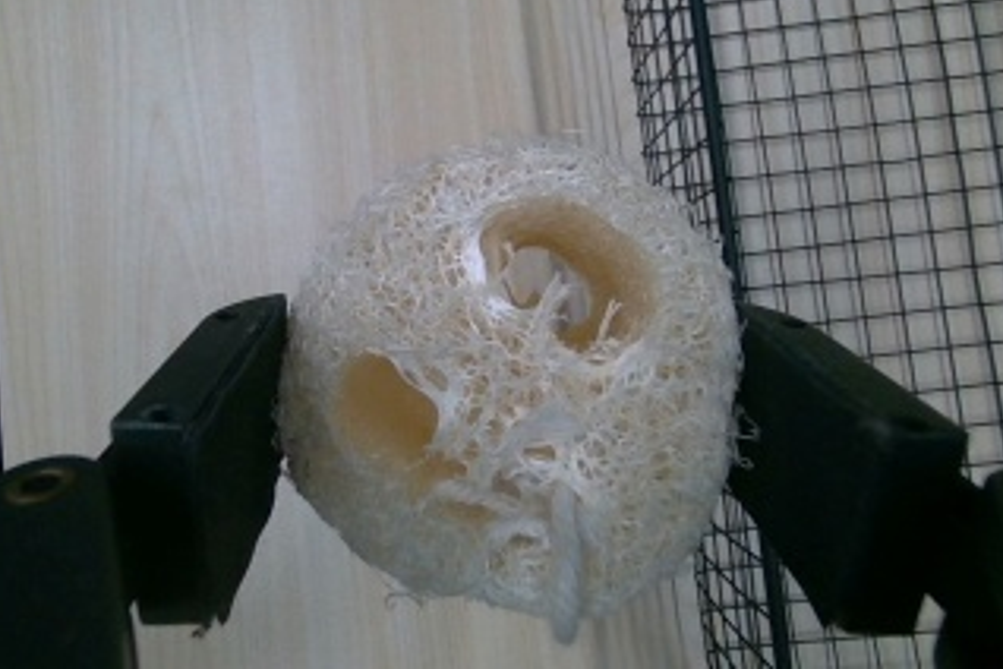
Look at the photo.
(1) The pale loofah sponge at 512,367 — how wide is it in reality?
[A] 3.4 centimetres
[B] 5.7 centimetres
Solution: B
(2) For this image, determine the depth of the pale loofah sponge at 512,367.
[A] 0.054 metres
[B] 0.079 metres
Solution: B
